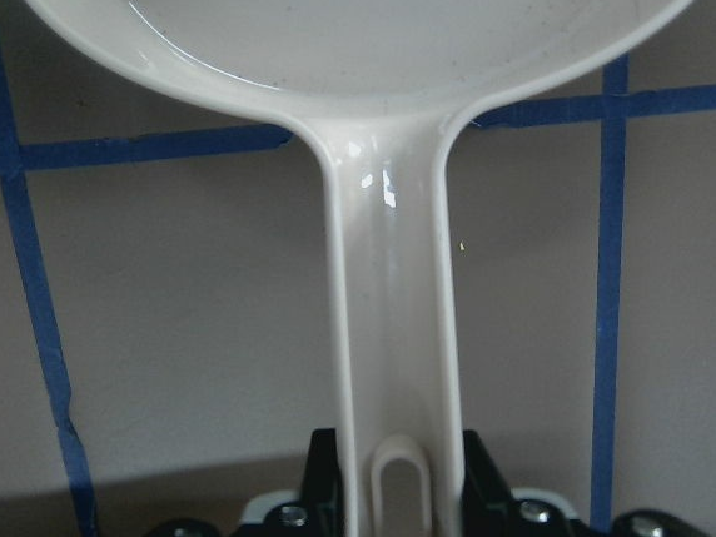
1. Find the depth of the point at <538, 0>. No need to be exact. Use a full sentence.
The point at <538, 0> has a depth from the camera of 0.18 metres.
2. Which one is closer up, the point at <379, 170> or the point at <70, 331>? Use a full sentence.
Measured from the camera, the closer of the point at <379, 170> and the point at <70, 331> is the point at <379, 170>.
3. How far is the point at <627, 4> from the point at <70, 331>? No need to be exact. Use a full sentence.
A straight line from the point at <627, 4> to the point at <70, 331> would be 0.23 metres long.
4. How far is the point at <627, 4> from where the picture was taken? No need to be exact. Use a full sentence.
The camera is separated from the point at <627, 4> by 0.16 metres.
5. Estimate the camera's range to the point at <707, 114>. No need to be exact. Use a full sentence.
The point at <707, 114> has a depth from the camera of 0.23 metres.
6. What's the depth of the point at <324, 516> in this frame? No need to be exact. Use a full sentence.
The point at <324, 516> is at a depth of 0.12 metres.
7. Estimate depth: the point at <60, 470>. No need to be exact. Use a full sentence.
The camera sees the point at <60, 470> at a depth of 0.25 metres.
